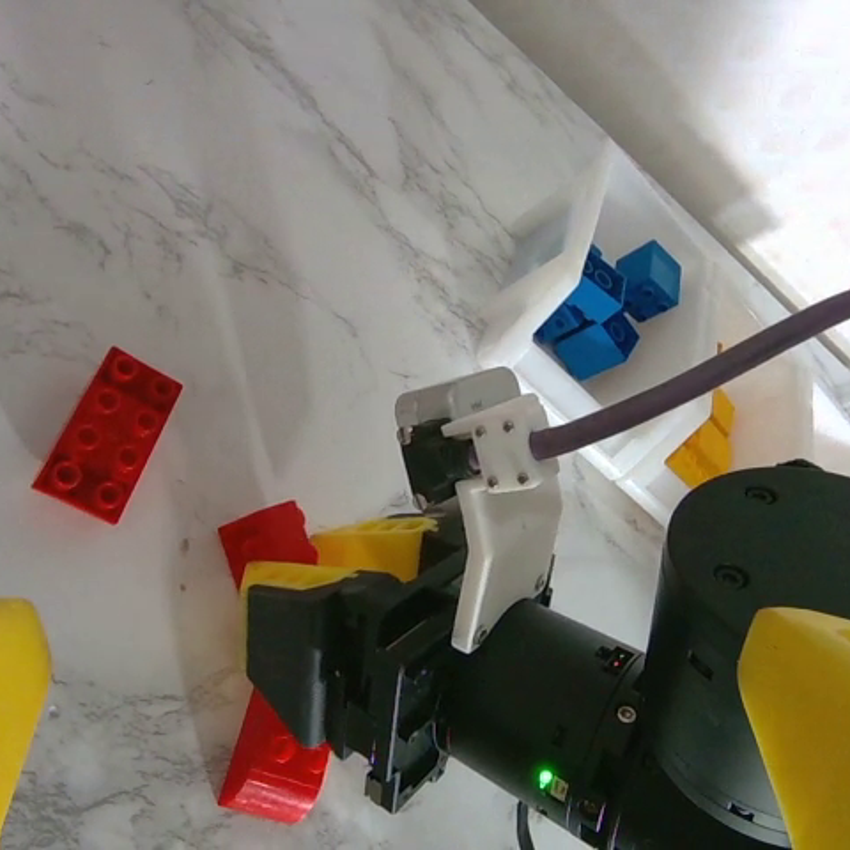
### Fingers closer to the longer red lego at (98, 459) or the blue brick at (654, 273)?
I'd say the longer red lego.

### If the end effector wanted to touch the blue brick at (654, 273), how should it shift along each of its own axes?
In the end effector's own frame, reaching the blue brick at (654, 273) takes a move of 6.6 inches to the right, 2.6 inches down and 14.8 inches forward.

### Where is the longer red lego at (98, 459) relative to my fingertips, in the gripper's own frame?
The gripper should go 4.3 inches to the left, 2.5 inches down and 5.6 inches forward.

